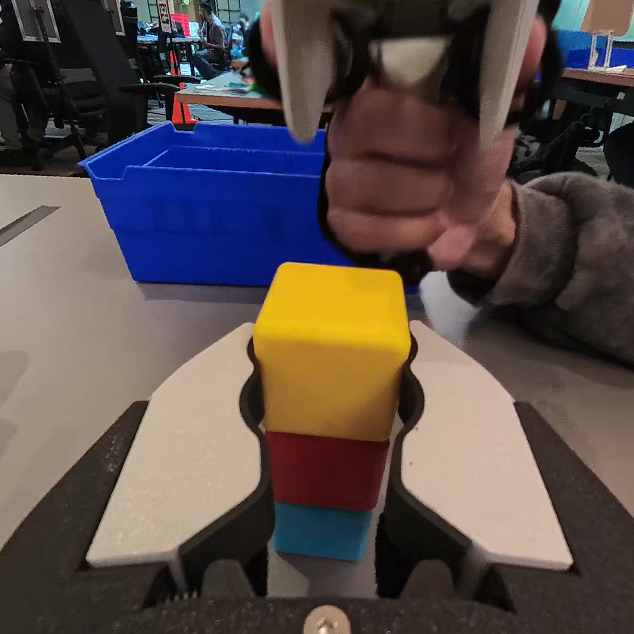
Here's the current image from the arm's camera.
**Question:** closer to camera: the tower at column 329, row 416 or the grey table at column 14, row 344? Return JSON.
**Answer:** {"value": "tower"}

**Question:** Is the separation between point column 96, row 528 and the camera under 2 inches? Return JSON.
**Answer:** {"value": false}

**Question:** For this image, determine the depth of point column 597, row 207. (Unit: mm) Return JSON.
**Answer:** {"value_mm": 274}

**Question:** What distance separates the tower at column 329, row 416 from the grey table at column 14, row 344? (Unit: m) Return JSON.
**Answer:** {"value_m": 0.289}

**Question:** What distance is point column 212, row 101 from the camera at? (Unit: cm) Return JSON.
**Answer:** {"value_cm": 159.3}

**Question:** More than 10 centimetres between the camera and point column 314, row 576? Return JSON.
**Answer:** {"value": true}

